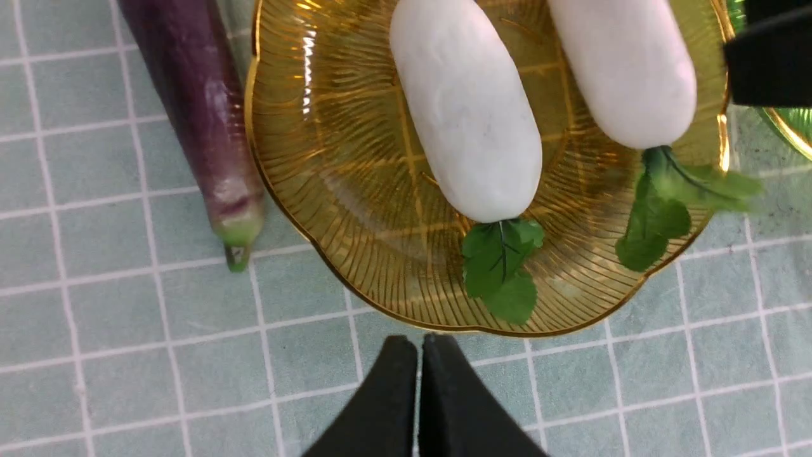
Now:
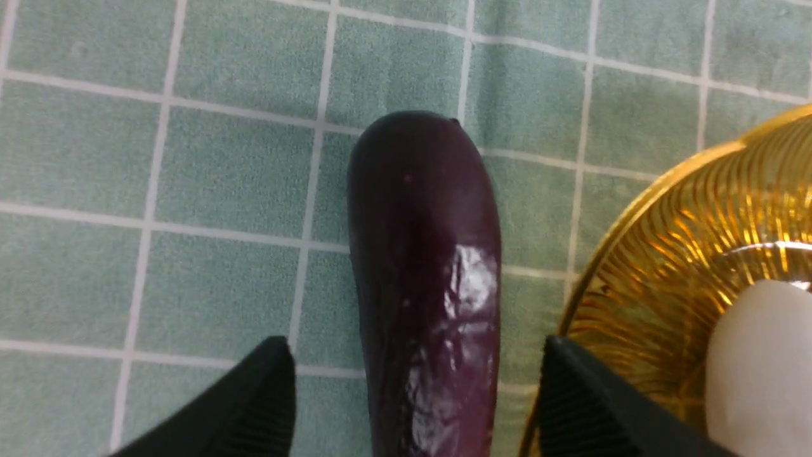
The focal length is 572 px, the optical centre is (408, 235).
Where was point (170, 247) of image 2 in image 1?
[39, 71]
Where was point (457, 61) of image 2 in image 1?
out of view
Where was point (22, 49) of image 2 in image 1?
out of view
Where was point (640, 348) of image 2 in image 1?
[354, 60]
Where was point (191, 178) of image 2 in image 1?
[40, 29]
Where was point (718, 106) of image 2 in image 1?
out of view
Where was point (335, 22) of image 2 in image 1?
out of view
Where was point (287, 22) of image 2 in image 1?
out of view
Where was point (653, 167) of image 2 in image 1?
out of view
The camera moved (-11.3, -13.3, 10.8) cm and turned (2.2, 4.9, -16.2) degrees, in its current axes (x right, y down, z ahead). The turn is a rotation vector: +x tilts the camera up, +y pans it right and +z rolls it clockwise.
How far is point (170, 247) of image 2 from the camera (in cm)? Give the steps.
Same point in image 1: (39, 71)
Lens distortion: small
Without the rotation = (39, 71) rotated by (-2.2, -4.9, 16.2) degrees = (34, -22)
Shift in y = -22 - 247 = -269 px
Pixels from centre = -22 - 235 = -257 px
Depth = (focal length × move down - pixels from centre × move ahead) / shift = (572 × (-13.3) - (-257) × 10.8) / (-269) = (-7607.6 - (-2775.6)) / (-269) = -4832 / (-269) = 18.0 cm
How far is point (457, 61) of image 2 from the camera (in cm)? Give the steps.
Same point in image 1: out of view, so can't triangulate
Depth ≈ 20.4 cm
